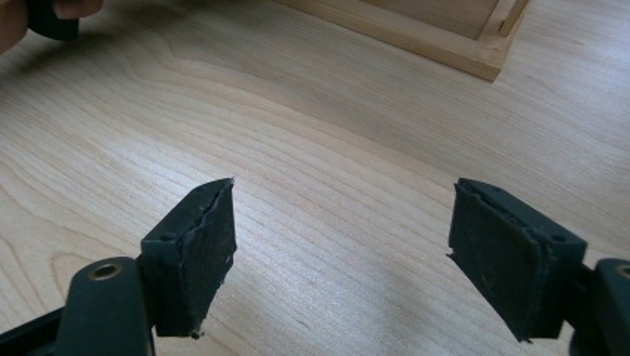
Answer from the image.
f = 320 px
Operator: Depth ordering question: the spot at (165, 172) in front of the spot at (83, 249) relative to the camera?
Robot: Nope
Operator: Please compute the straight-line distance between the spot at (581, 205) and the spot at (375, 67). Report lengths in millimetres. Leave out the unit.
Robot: 126
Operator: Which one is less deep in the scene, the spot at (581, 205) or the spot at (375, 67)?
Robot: spot at (581, 205)
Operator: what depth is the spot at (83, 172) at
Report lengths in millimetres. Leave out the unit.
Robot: 148
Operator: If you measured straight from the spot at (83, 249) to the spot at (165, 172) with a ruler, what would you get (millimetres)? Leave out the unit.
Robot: 44
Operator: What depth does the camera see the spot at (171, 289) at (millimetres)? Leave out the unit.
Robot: 65
